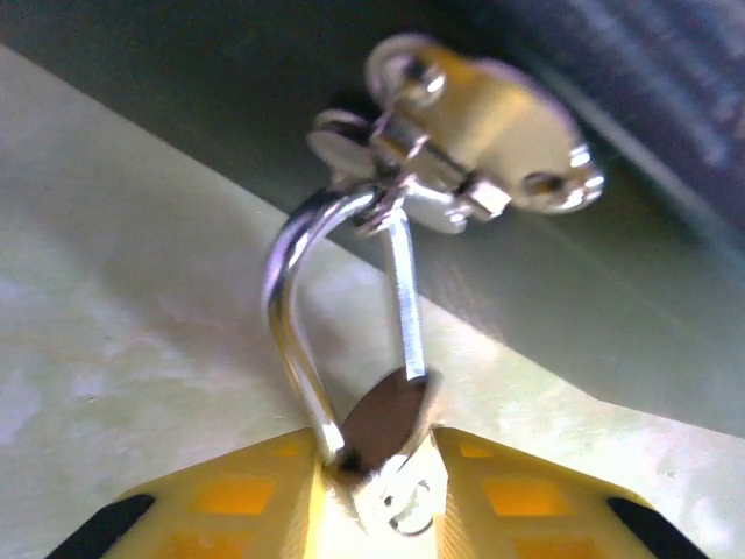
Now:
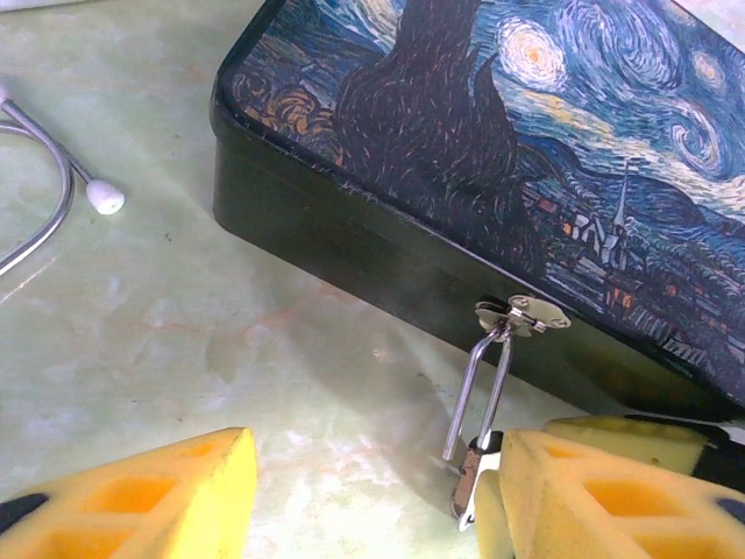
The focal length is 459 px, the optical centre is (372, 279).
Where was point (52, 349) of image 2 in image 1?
out of view
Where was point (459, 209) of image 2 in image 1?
out of view
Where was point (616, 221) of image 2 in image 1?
out of view
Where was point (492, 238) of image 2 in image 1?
out of view
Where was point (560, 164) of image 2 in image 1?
out of view
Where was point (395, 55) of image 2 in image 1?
out of view
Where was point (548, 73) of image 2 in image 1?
out of view
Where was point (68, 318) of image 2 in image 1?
out of view
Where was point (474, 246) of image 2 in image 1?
out of view
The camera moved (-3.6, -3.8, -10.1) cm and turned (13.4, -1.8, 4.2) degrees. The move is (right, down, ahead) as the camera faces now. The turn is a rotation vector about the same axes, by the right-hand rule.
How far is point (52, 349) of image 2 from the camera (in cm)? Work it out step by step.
In image 1: out of view, so can't triangulate
Depth by eye: about 16.8 cm
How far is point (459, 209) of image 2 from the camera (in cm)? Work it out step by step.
In image 1: out of view, so can't triangulate
Depth by eye: about 14.2 cm
